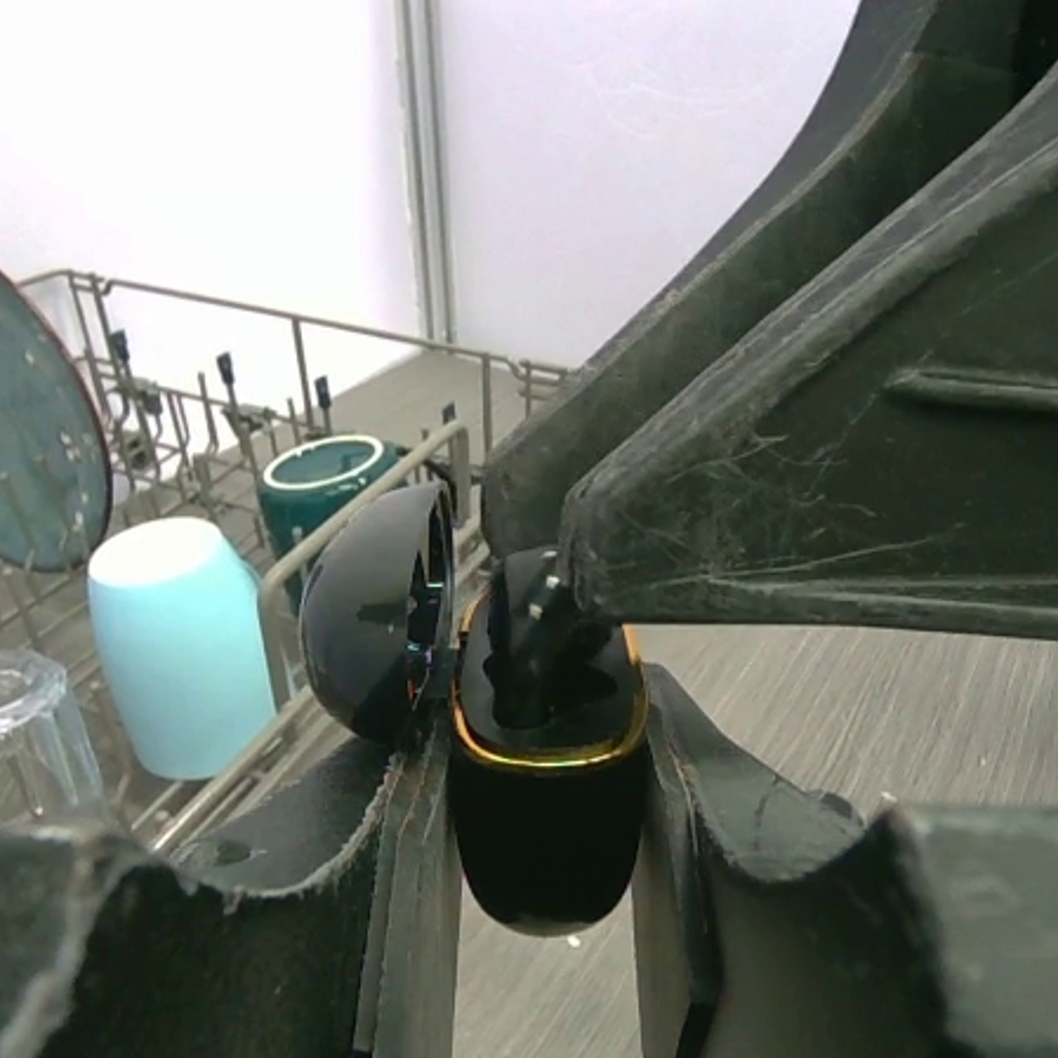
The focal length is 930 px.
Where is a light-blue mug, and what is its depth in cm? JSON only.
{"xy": [170, 587], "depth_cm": 39.0}
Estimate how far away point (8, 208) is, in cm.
63.2
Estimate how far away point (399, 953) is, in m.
0.082
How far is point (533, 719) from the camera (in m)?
0.101
